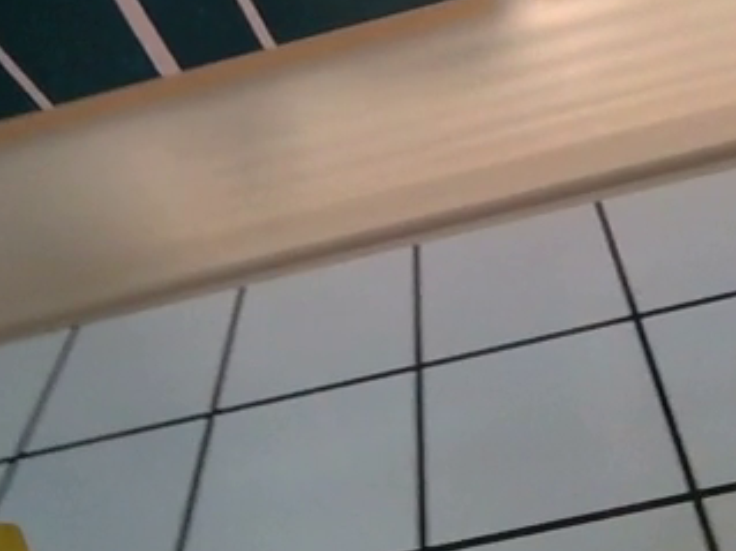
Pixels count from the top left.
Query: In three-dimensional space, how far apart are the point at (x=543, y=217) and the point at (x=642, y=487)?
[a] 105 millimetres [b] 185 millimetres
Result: b
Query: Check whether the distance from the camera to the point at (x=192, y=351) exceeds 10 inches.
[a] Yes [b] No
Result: a
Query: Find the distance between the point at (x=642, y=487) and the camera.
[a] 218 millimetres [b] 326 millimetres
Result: b
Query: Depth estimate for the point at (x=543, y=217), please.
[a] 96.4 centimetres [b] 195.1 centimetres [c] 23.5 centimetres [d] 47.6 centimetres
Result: d
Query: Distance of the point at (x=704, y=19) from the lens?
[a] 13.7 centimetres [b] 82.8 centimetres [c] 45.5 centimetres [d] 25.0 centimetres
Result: c
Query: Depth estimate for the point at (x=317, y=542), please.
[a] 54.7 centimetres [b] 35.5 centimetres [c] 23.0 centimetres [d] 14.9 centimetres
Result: b
